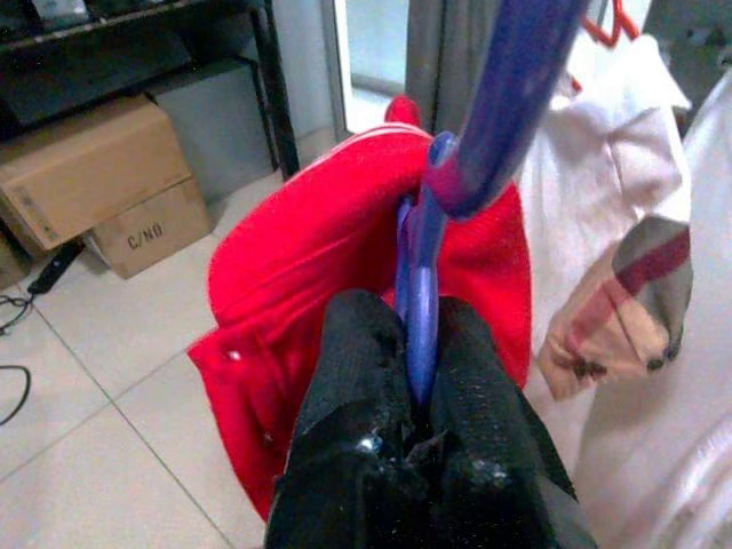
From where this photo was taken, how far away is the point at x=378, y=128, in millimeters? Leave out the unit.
121
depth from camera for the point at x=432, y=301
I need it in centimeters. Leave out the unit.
7.4
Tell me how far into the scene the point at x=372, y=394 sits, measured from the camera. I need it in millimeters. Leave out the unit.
62
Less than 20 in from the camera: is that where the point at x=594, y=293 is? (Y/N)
Y
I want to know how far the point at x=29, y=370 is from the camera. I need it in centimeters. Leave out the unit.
111.5
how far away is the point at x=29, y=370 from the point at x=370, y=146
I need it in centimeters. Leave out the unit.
132.8
